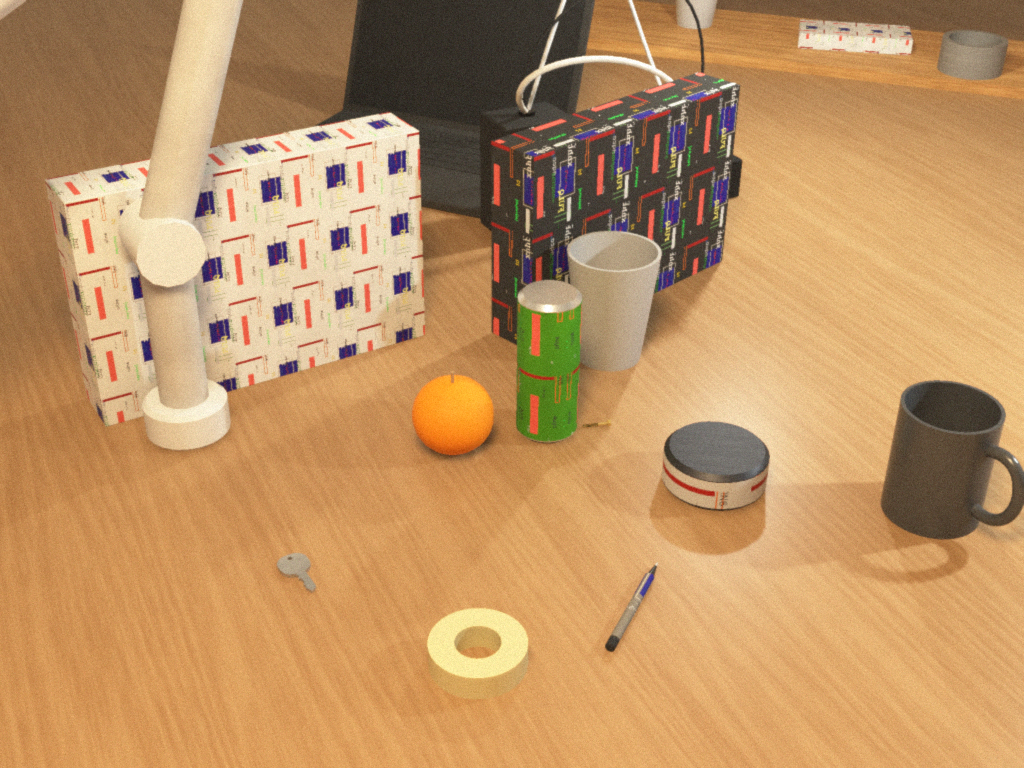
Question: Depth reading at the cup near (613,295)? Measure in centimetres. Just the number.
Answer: 114.8

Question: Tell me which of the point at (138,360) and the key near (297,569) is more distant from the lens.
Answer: point at (138,360)

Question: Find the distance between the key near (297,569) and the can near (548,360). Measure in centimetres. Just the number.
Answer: 26.6

